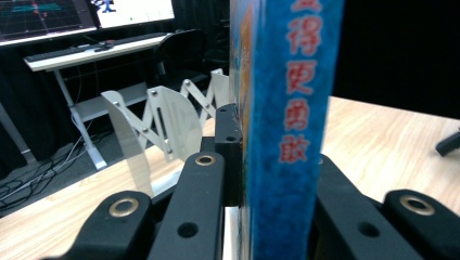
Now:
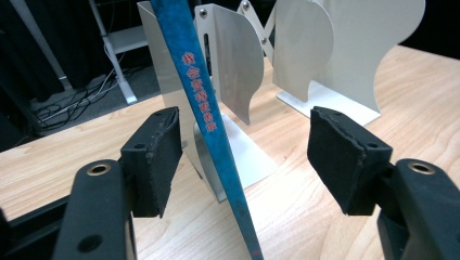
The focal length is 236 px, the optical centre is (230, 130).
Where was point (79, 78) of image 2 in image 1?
[44, 149]
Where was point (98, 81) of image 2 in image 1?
[64, 151]
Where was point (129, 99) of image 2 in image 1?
[98, 164]
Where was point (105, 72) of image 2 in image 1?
[72, 140]
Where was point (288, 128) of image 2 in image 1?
hidden
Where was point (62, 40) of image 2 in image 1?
[27, 115]
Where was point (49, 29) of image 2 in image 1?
[13, 106]
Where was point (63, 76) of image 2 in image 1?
[26, 149]
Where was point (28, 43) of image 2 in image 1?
out of view
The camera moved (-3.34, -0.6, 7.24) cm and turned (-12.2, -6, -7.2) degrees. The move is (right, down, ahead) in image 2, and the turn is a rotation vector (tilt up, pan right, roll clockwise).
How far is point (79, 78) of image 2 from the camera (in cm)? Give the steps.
Same point in image 1: (44, 149)
Lens distortion: small
With the camera's turn undone = (44, 149) rotated by (12.2, 6, 7.2) degrees = (81, 78)
Shift in x = 81 - 79 = 2 px, too small to triangulate
Estimated depth ~ 186.3 cm
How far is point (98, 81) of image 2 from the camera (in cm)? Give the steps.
Same point in image 1: (64, 151)
Lens distortion: small
With the camera's turn undone = (64, 151) rotated by (12.2, 6, 7.2) degrees = (99, 82)
Shift in x = 99 - 98 = 1 px, too small to triangulate
Estimated depth ~ 198.1 cm
